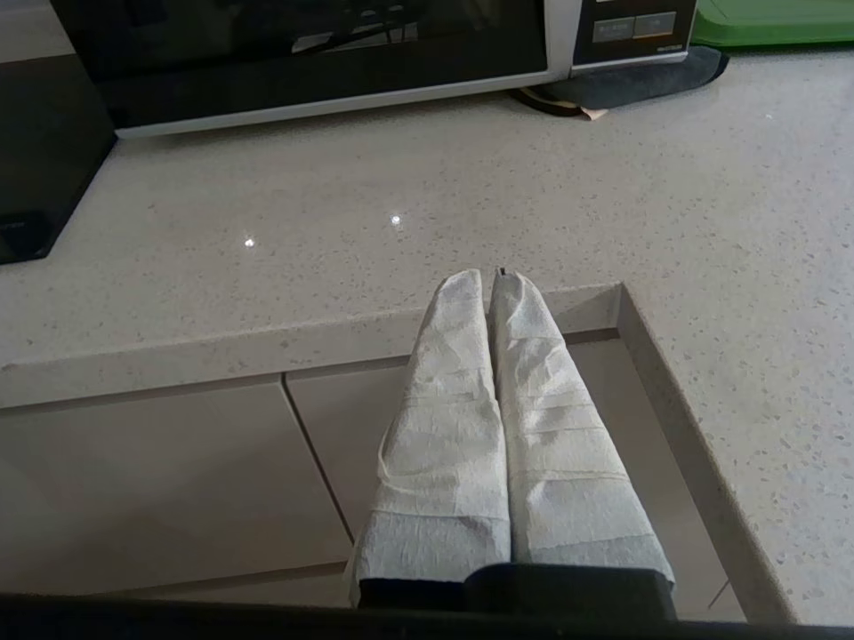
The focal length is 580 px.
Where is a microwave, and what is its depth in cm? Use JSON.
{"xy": [197, 63], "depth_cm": 43.9}
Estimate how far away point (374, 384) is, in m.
0.353
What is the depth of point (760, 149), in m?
0.413
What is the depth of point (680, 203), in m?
0.380
